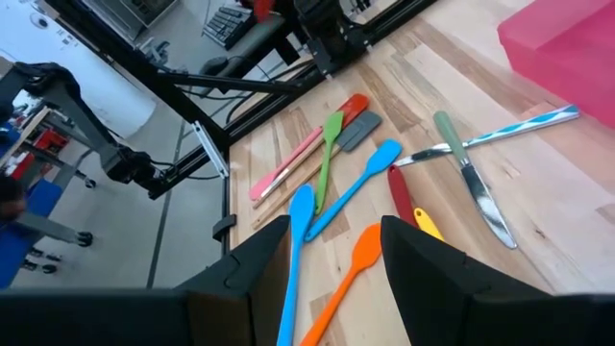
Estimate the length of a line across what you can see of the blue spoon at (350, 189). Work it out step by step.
True size: about 20.2 cm
Opposite edges: (305, 235), (397, 143)
Size in the image = sqrt((397 - 305)^2 + (235 - 143)^2) = 130 px
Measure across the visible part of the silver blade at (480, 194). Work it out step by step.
True size: about 11.0 cm
Opposite edges: (465, 166), (508, 247)
Size in the image = sqrt((508 - 465)^2 + (247 - 166)^2) = 92 px
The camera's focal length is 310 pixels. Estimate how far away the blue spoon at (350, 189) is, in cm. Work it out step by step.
Depth = focal length * true size / size in the image = 310 * 20.2 / 130 = 48.2 cm
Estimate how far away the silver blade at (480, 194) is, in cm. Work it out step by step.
Depth = focal length * true size / size in the image = 310 * 11.0 / 92 = 37.1 cm
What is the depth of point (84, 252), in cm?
311.2
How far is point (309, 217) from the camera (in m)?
0.49
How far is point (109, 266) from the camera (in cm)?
266.1
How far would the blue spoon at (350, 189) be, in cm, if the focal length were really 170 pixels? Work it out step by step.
Depth = focal length * true size / size in the image = 170 * 20.2 / 130 = 26.4 cm
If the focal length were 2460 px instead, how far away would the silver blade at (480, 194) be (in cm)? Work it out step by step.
Depth = focal length * true size / size in the image = 2460 * 11.0 / 92 = 294.1 cm
